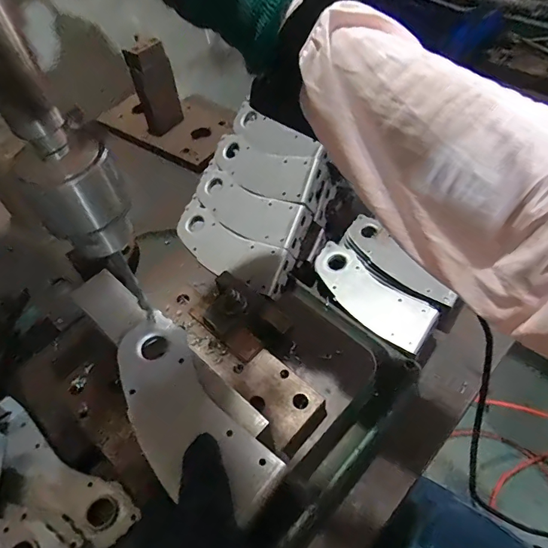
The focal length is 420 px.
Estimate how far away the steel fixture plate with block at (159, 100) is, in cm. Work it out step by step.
Edge pixels: (123, 56), (235, 112)
Actual size ≈ 24.0 cm
Size in the image = √((235 − 123)² + (112 − 56)²) = 125 px
Depth = focal length × actual size / size in the image = 420 × 24.0 / 125 = 80.6 cm
